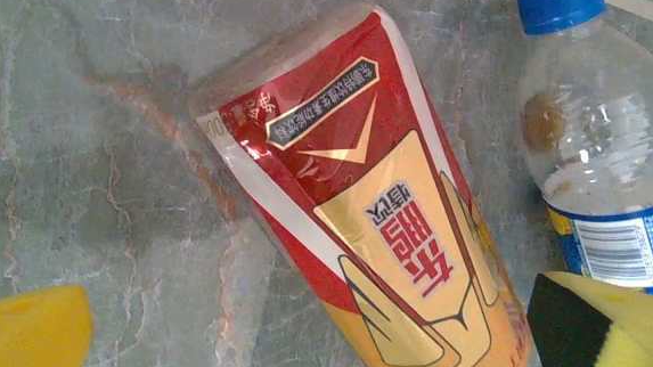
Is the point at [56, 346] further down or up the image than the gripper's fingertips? down
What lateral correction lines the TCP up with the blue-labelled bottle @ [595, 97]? 4.6 inches right
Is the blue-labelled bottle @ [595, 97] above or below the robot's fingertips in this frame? above
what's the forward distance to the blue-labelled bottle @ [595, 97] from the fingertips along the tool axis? around 4.0 inches
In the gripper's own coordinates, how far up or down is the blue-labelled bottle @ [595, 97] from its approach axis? 0.2 inches up
